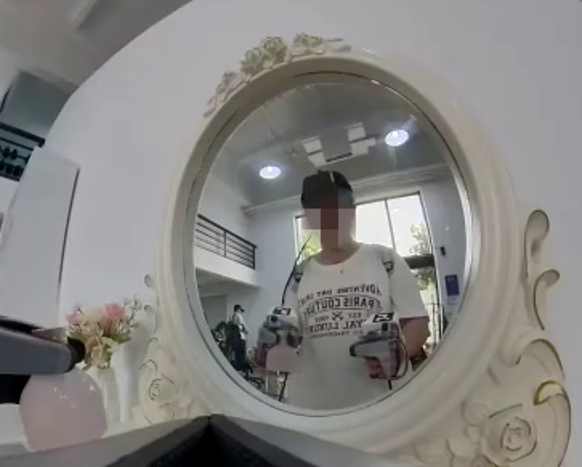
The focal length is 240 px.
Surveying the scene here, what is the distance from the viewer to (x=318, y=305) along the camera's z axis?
1.127ft

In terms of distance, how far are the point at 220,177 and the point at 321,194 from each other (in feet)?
0.706

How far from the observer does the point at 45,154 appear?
2.594 feet

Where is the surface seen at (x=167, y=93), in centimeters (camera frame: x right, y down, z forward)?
(-35.1, -46.3, 68.3)

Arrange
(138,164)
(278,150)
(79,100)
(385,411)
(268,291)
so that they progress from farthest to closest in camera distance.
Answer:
(79,100)
(138,164)
(278,150)
(268,291)
(385,411)

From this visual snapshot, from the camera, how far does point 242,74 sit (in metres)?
0.471

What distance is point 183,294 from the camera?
394 mm

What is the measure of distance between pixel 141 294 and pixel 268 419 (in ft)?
1.192

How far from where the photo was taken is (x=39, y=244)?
684mm

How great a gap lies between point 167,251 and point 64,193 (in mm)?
965

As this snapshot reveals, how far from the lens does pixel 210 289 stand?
40.9cm

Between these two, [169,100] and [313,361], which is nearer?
[313,361]

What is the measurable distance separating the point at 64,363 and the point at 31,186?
1.166m

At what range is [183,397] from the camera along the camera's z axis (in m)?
0.315

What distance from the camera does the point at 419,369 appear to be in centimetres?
25.1

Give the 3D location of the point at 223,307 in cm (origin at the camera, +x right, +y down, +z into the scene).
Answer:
(-11.1, 12.4, 38.8)

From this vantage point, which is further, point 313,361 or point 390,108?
point 390,108

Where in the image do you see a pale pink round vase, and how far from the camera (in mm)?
(63, 408), 97 mm
